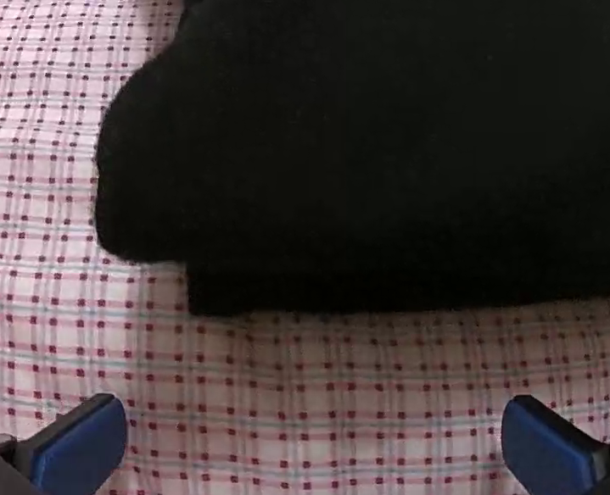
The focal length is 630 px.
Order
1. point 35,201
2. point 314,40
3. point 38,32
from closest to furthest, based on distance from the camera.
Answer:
point 314,40
point 35,201
point 38,32

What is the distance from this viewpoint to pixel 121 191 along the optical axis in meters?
0.124

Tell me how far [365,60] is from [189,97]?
0.133ft

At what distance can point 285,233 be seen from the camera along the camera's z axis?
127 millimetres

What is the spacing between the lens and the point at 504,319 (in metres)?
0.165

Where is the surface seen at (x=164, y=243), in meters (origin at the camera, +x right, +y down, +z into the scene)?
(-0.029, -0.001, 0.128)

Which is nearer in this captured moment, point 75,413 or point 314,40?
point 75,413

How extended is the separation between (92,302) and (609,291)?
0.459 feet

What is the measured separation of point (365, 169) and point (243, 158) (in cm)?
2.5

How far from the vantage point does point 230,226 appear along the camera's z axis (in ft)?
0.414

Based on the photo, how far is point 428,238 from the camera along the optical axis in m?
0.133

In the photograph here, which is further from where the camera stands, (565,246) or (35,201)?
(35,201)

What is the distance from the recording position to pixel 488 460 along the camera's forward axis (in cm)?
14.6

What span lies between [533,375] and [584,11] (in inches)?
4.05

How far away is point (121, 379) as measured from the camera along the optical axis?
0.145m

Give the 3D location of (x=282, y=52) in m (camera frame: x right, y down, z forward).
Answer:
(-0.005, -0.043, 0.136)

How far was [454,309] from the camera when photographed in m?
0.163

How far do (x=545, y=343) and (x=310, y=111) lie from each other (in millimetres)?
90

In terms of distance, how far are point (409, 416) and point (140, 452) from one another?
6.5cm

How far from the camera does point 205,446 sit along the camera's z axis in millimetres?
140

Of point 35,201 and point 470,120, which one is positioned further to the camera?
point 35,201

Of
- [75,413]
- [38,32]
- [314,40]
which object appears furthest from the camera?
[38,32]

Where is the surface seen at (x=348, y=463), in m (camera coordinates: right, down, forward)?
(0.010, 0.050, 0.143)
